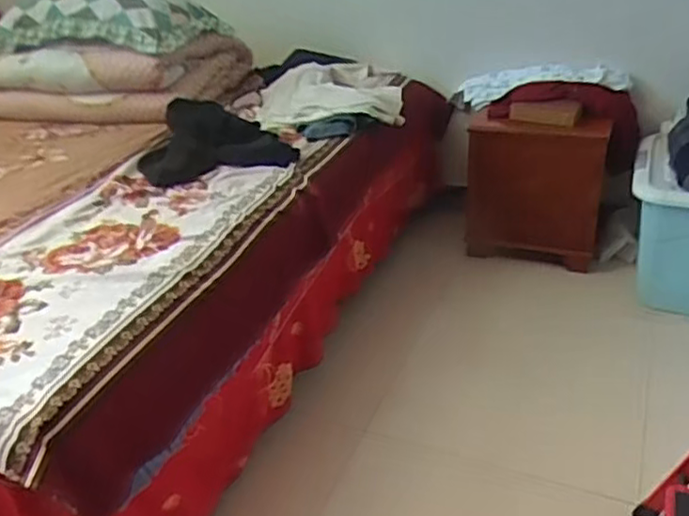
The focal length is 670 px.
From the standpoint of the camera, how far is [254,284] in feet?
4.438

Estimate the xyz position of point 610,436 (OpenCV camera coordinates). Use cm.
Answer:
(73.7, 49.5, 187.0)

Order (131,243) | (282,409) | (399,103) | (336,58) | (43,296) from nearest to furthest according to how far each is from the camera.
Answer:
1. (43,296)
2. (131,243)
3. (282,409)
4. (399,103)
5. (336,58)

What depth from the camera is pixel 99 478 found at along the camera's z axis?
3.356 feet

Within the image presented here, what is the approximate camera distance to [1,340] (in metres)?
1.112

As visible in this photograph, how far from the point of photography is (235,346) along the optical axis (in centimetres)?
129.1

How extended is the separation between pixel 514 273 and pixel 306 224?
0.827 meters

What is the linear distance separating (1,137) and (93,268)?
0.913m

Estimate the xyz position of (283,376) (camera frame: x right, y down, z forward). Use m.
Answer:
(-0.137, 0.266, 1.509)

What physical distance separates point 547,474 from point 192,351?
1.157 metres

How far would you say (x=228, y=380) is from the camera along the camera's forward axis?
127.8 centimetres

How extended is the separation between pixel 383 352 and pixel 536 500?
62.2cm

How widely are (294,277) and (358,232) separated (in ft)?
1.215

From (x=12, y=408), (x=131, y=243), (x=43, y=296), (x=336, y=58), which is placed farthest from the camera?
(x=336, y=58)

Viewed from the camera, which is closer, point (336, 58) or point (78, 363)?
point (78, 363)

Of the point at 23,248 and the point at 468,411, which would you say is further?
the point at 468,411

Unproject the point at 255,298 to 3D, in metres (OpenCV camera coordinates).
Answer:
(-0.181, 0.082, 1.360)

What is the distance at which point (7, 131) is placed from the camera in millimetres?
1980

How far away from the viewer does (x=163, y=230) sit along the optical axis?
1387 mm

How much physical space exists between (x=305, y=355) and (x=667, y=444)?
103.3 centimetres

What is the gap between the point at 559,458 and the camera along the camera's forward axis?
1.881 meters

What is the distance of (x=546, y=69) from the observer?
2205 millimetres

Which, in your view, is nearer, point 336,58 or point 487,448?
point 487,448
